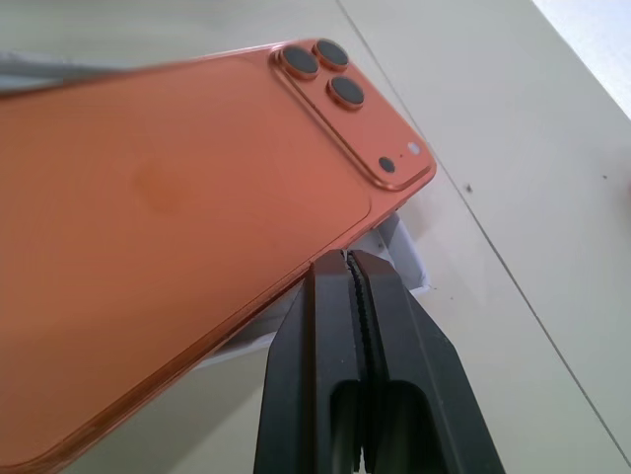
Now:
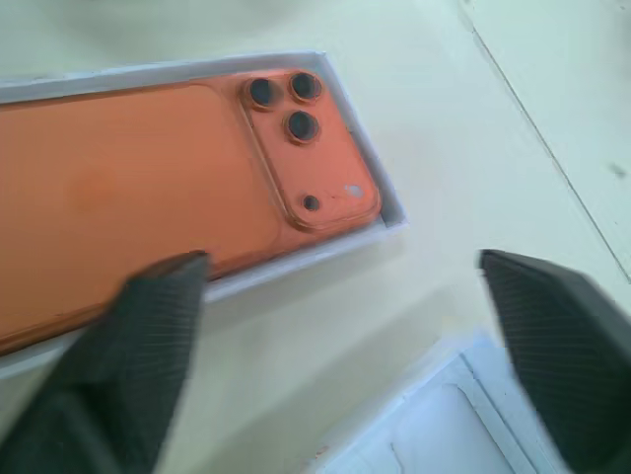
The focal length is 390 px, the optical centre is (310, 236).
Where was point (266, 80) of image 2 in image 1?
moved
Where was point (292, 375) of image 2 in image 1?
out of view
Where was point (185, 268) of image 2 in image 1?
on the gripper
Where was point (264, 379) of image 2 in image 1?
out of view
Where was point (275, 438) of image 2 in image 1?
out of view
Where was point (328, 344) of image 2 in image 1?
out of view
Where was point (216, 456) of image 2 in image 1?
out of view
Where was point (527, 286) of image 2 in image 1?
on the gripper
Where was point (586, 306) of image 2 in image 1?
on the gripper
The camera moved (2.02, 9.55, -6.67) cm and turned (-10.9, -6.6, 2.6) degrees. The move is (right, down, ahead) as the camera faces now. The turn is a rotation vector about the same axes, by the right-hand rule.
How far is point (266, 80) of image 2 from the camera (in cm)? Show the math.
Same point in image 1: it moved, so can't triangulate
Estimated depth ~ 16.0 cm
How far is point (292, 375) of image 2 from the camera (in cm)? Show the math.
Same point in image 1: out of view, so can't triangulate
Estimated depth ~ 14.3 cm
